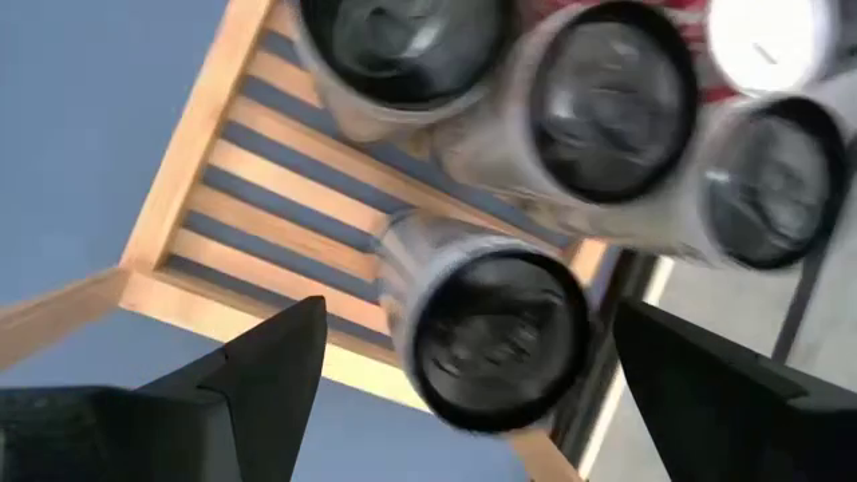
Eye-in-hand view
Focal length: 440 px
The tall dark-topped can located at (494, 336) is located 12 mm from the end effector's fingertips.
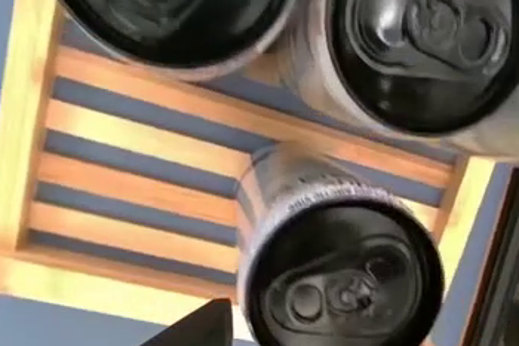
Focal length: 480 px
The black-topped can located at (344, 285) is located 14 mm from the end effector's fingertips.
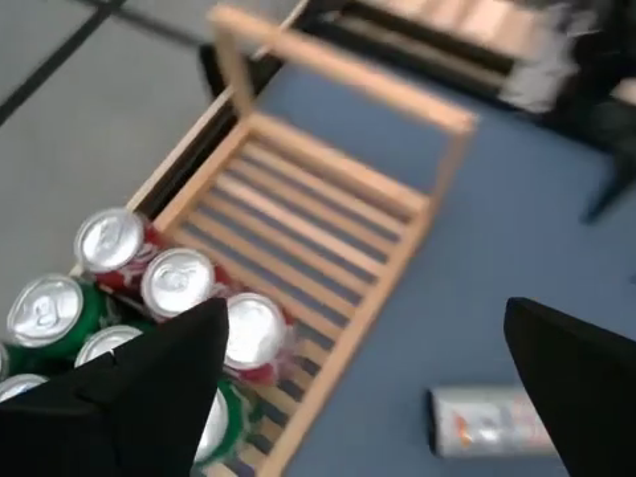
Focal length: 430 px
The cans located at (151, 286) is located 257 mm from the end effector's fingertips.
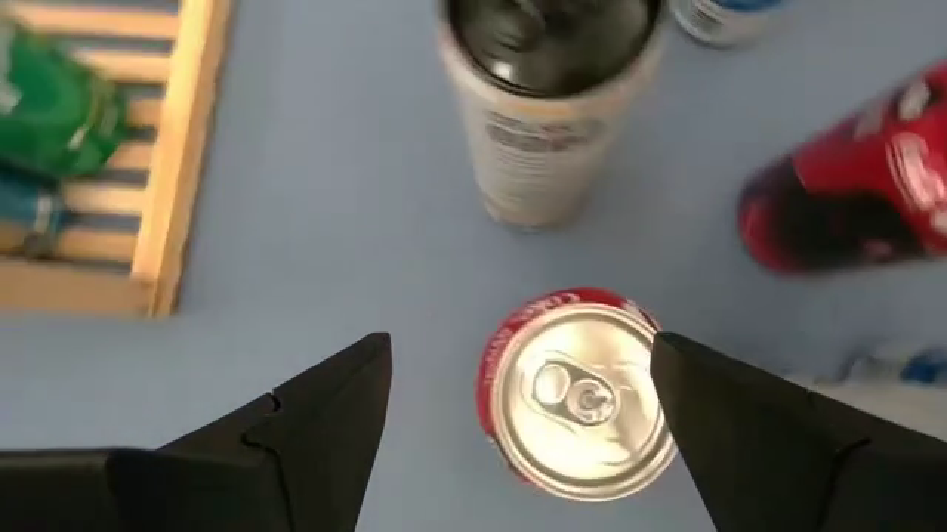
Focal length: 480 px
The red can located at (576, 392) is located 29 mm from the end effector's fingertips.
